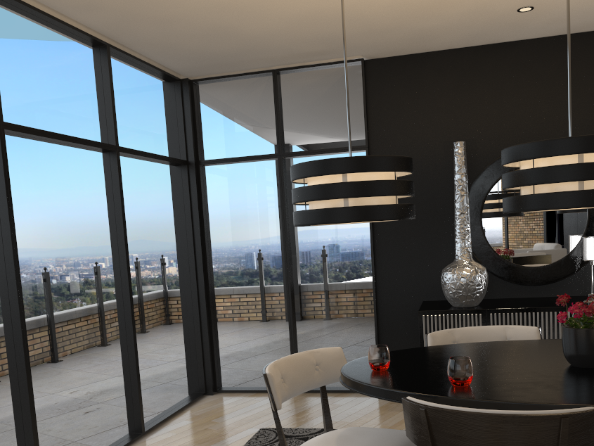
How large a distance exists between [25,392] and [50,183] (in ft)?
4.00

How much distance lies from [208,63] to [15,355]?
2.73 meters

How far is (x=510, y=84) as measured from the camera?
4.89 meters

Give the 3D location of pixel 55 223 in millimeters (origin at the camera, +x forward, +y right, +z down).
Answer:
(3724, -1426, 6)

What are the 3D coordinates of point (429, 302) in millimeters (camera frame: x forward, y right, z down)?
(4952, 1067, 636)

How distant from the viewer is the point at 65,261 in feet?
12.4

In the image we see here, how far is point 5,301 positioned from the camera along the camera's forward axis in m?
3.26

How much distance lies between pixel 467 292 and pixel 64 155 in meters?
2.86

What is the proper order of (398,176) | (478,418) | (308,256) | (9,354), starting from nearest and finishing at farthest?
(478,418) < (398,176) < (9,354) < (308,256)

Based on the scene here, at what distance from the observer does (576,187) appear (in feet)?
7.72

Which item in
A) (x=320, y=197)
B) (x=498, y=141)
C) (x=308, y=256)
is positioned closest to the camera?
(x=320, y=197)

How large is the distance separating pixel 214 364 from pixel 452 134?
110 inches

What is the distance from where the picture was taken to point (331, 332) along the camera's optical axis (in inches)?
206

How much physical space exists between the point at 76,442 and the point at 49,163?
1.68 meters

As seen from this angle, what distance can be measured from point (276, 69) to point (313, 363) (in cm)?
301

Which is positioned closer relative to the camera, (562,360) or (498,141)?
(562,360)

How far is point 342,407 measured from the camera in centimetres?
474

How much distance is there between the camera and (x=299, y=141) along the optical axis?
5302 mm

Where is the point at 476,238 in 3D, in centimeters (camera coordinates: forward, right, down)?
(492, 142, 13)

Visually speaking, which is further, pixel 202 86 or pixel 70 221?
pixel 202 86

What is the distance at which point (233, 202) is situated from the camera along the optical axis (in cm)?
545

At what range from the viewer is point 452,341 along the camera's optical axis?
11.0 ft

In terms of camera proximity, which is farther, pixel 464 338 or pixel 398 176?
pixel 464 338
